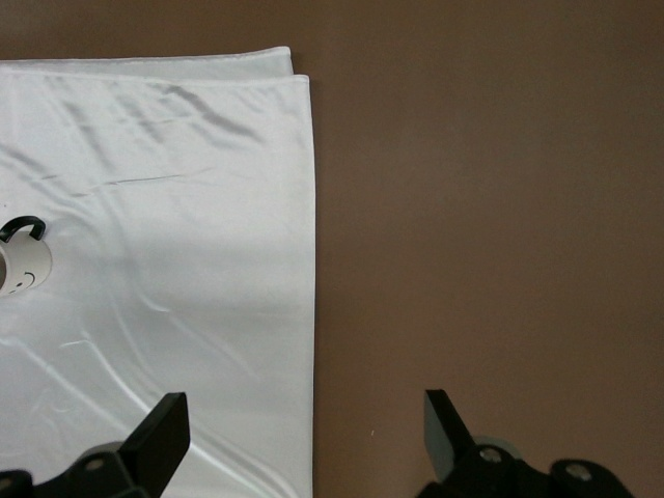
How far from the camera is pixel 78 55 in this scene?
0.566 meters

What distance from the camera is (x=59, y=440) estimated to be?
2.066 feet

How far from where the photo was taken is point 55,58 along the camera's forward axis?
22.30 inches

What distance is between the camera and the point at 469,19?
549mm

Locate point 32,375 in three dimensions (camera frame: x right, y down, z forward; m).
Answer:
(-0.469, 0.193, 0.618)

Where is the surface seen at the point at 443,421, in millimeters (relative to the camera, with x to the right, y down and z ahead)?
(34, 53, 124)

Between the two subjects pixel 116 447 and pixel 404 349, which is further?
pixel 404 349

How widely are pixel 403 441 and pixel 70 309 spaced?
55.0cm

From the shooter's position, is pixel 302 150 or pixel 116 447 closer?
pixel 116 447

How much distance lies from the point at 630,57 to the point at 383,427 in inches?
25.18

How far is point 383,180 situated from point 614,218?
0.339 meters

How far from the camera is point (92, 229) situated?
590mm

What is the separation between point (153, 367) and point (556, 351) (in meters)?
0.613

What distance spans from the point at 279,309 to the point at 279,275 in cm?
5.2

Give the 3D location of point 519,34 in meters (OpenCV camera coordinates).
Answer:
(0.255, -0.299, 0.550)

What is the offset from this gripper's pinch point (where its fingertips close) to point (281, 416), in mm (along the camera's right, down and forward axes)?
(-70, 196, 453)

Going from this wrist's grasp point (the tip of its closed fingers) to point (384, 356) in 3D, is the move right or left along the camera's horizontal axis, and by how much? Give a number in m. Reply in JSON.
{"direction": "right", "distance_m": 0.086}

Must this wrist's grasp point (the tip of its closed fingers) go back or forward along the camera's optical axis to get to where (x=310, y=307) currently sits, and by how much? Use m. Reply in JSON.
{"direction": "forward", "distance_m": 0.434}

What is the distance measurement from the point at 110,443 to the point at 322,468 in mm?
336

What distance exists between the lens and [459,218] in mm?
580

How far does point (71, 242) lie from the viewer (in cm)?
59.3

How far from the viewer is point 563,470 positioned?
97 mm

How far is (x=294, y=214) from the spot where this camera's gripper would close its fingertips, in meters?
0.436

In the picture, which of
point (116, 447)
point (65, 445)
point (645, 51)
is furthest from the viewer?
point (65, 445)

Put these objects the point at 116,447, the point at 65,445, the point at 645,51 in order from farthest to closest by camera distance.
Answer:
the point at 65,445
the point at 645,51
the point at 116,447

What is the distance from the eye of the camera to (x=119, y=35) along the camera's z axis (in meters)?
0.561

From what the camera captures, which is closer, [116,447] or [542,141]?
[116,447]
